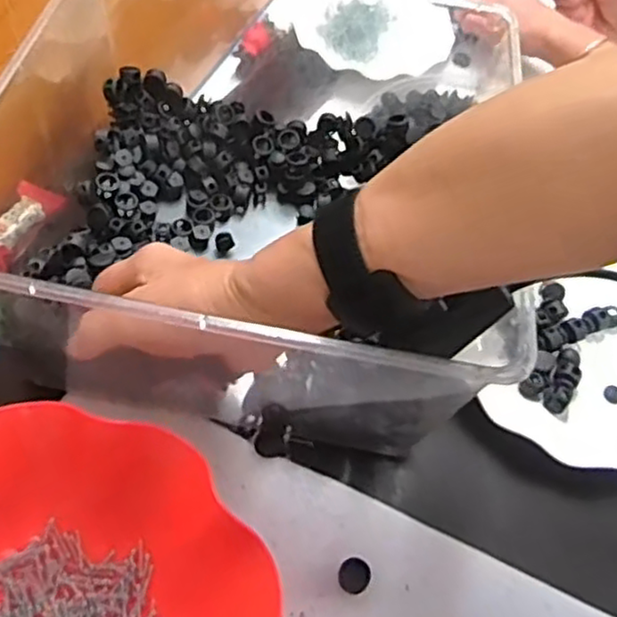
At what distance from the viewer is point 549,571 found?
1.436 ft

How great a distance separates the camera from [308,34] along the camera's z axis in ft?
2.657

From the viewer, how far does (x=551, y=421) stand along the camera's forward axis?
1.514 ft

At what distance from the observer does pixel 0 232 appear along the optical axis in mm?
483

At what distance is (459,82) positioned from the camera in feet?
2.598

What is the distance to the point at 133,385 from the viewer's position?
1.376ft

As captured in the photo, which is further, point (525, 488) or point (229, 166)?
point (229, 166)

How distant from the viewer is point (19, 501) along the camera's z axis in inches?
14.64

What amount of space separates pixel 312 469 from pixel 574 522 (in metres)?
0.168

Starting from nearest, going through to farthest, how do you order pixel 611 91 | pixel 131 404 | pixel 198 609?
pixel 611 91 < pixel 198 609 < pixel 131 404

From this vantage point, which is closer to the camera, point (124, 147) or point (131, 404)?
point (131, 404)

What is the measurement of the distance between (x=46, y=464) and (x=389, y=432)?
190 mm

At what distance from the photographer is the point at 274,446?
1.417 feet

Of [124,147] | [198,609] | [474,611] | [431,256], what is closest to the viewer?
[431,256]

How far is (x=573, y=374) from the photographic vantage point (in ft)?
1.546

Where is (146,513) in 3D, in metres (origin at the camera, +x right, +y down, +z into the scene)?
(-0.085, 0.107, 0.368)

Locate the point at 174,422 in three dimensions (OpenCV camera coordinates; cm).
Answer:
(-8.3, 7.0, 43.3)

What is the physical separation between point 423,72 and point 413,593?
0.599 meters

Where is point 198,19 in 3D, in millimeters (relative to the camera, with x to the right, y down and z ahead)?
(-128, -335, 810)

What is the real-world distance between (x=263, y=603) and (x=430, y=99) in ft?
1.865

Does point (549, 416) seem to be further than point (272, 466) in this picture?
Yes

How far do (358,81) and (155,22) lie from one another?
0.777ft

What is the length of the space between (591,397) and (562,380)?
0.029 meters
